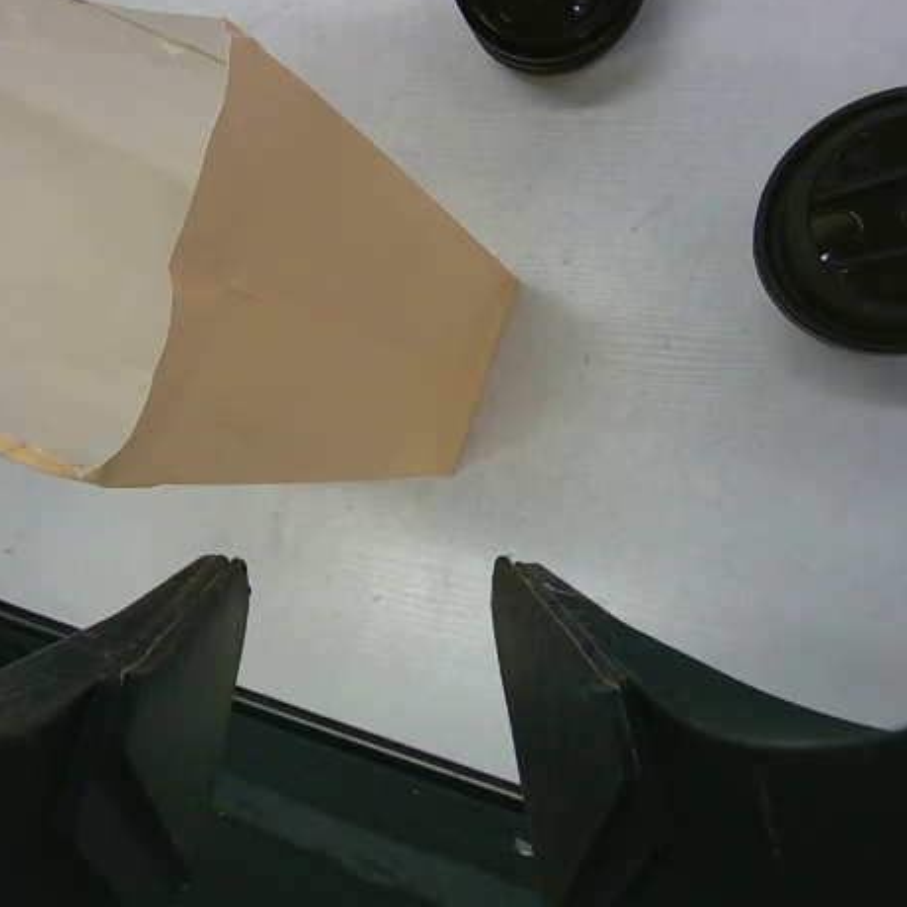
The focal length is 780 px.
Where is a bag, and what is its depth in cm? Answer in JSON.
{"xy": [68, 226], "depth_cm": 18.9}
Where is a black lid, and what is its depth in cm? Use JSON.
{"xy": [880, 224], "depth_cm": 25.0}
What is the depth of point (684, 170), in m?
0.374
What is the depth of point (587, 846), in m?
0.085
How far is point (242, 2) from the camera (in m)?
0.481
